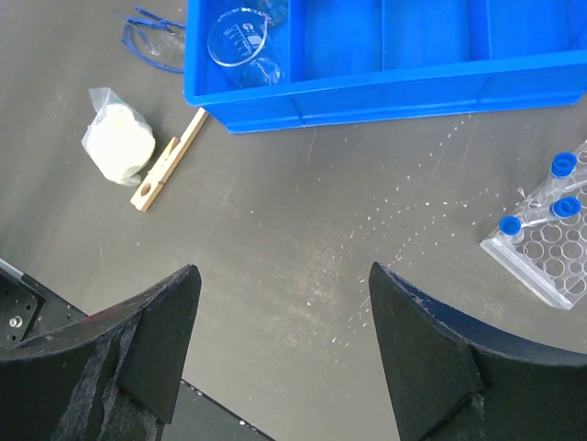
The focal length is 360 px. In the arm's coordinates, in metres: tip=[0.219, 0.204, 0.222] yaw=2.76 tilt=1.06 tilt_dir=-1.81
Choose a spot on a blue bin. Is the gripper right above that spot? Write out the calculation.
Blue bin: pixel (361, 60)
Going straight down, the gripper lands at: (341, 280)
Error right in the image ≈ 0.027 m
Error up in the image ≈ 0.222 m
Image right, in the arm's axes = (cos(yaw), sin(yaw)) = (cos(2.76), sin(2.76)) = (-0.928, 0.372)
Image up, in the arm's axes = (-sin(yaw), cos(yaw)) = (-0.372, -0.928)
Move = error right × image right + error up × image up = 0.027 × (-0.928, 0.372) + 0.222 × (-0.372, -0.928) = (-0.108, -0.196) m
Target = tip + move = (0.219, 0.204) + (-0.108, -0.196) = (0.111, 0.008) m
Distance to move = √((-0.108)² + (-0.196)²) = 0.224 m
Lined up (within 0.02 m)? 0.224 ≥ 0.02, so no
